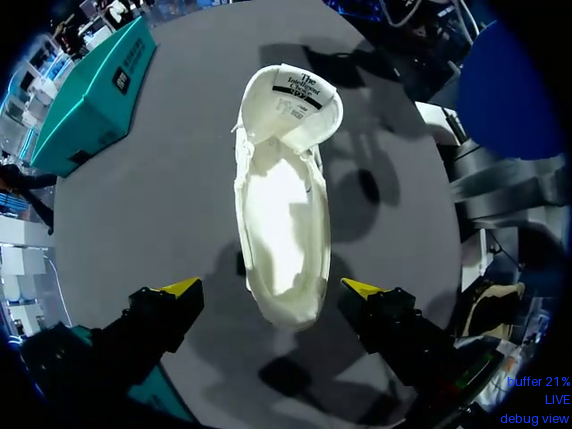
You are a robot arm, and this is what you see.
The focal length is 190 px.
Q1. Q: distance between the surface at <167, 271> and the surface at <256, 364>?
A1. Estimated: 191 mm.

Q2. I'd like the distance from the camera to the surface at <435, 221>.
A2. Depth: 253 mm.

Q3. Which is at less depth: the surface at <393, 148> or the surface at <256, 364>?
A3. The surface at <256, 364> is closer to the camera.

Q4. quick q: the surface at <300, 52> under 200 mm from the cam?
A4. No

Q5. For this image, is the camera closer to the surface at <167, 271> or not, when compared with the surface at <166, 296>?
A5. No

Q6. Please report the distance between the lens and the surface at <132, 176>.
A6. About 249 mm.

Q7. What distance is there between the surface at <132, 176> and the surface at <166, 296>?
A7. My estimate is 297 mm.

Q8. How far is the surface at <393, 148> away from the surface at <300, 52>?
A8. Somewhere around 284 mm.

